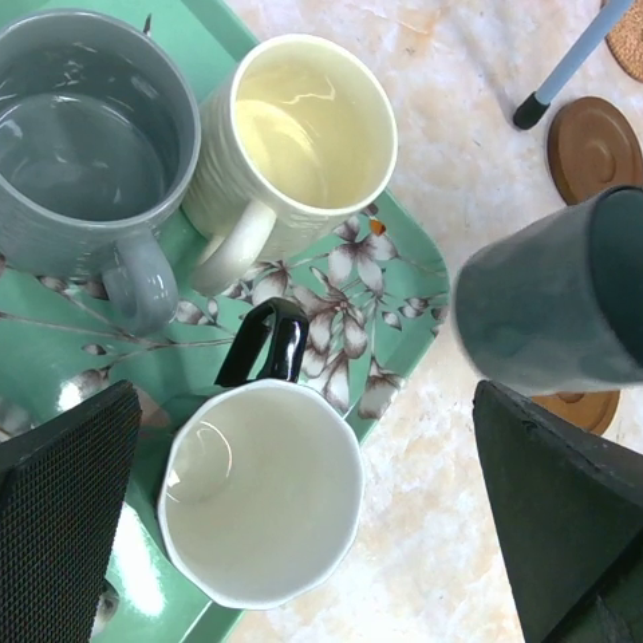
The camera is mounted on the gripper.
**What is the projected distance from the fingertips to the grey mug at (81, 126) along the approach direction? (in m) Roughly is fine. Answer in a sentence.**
In the pointing direction, the distance still to close between the jaws and the grey mug at (81, 126) is 0.19 m.

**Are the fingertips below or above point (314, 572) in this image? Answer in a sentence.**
The fingertips appear above point (314, 572) in the image.

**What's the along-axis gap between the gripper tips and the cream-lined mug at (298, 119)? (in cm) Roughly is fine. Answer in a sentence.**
Depth-wise, along the approach, the cream-lined mug at (298, 119) lies in front of the fingers by 24 cm.

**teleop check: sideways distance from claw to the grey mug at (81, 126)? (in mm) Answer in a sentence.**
The side offset from the fingertips to the grey mug at (81, 126) works out to 118 mm left.

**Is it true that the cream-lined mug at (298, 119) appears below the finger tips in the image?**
No.

